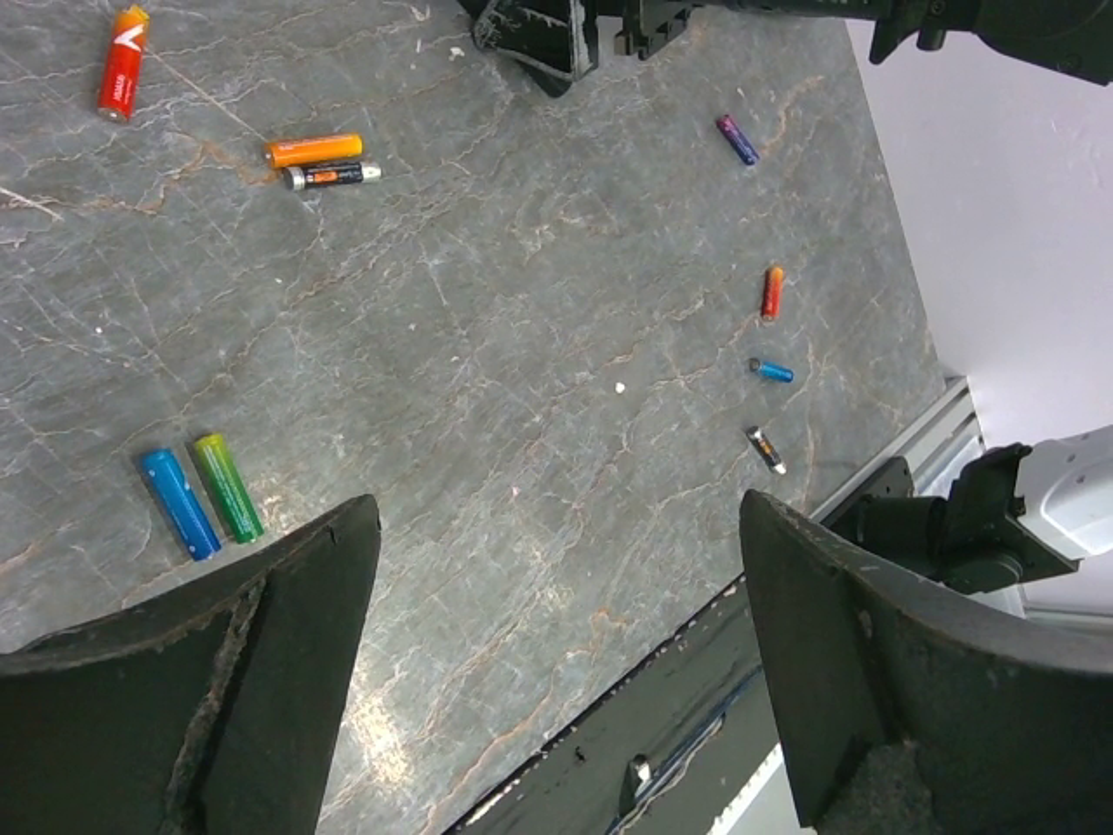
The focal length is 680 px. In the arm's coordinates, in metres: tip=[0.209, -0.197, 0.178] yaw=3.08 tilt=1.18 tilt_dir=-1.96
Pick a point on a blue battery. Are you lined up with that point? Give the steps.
Blue battery: pixel (160, 465)
Where the gripper would land if lowered straight down: (300, 531)
Gap right in the image ≈ -0.054 m
Gap up in the image ≈ 0.022 m
Image right, in the arm's axes = (cos(yaw), sin(yaw)) = (cos(3.08), sin(3.08)) = (-0.998, 0.062)
Image up, in the arm's axes = (-sin(yaw), cos(yaw)) = (-0.062, -0.998)
Move = gap right × image right + gap up × image up = -0.054 × (-0.998, 0.062) + 0.022 × (-0.062, -0.998) = (0.053, -0.025) m
New position = tip + move = (0.209, -0.197) + (0.053, -0.025) = (0.262, -0.222) m
Length of the move = √(0.053² + (-0.025)²) = 0.059 m
Lined up (within 0.02 m)? 0.059 ≥ 0.02, so no
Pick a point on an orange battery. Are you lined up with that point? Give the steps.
Orange battery: pixel (299, 152)
Where the gripper would land if lowered straight down: (300, 531)
Gap right in the image ≈ -0.018 m
Gap up in the image ≈ 0.158 m
Image right, in the arm's axes = (cos(yaw), sin(yaw)) = (cos(3.08), sin(3.08)) = (-0.998, 0.062)
Image up, in the arm's axes = (-sin(yaw), cos(yaw)) = (-0.062, -0.998)
Move = gap right × image right + gap up × image up = -0.018 × (-0.998, 0.062) + 0.158 × (-0.062, -0.998) = (0.008, -0.159) m
New position = tip + move = (0.209, -0.197) + (0.008, -0.159) = (0.217, -0.356) m
Length of the move = √(0.008² + (-0.159)²) = 0.159 m
Lined up (within 0.02 m)? 0.159 ≥ 0.02, so no
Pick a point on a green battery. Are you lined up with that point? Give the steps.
Green battery: pixel (214, 460)
Where the gripper would land if lowered straight down: (300, 531)
Gap right in the image ≈ -0.038 m
Gap up in the image ≈ 0.025 m
Image right, in the arm's axes = (cos(yaw), sin(yaw)) = (cos(3.08), sin(3.08)) = (-0.998, 0.062)
Image up, in the arm's axes = (-sin(yaw), cos(yaw)) = (-0.062, -0.998)
Move = gap right × image right + gap up × image up = -0.038 × (-0.998, 0.062) + 0.025 × (-0.062, -0.998) = (0.036, -0.027) m
New position = tip + move = (0.209, -0.197) + (0.036, -0.027) = (0.245, -0.224) m
Length of the move = √(0.036² + (-0.027)²) = 0.045 m
Lined up (within 0.02 m)? 0.045 ≥ 0.02, so no
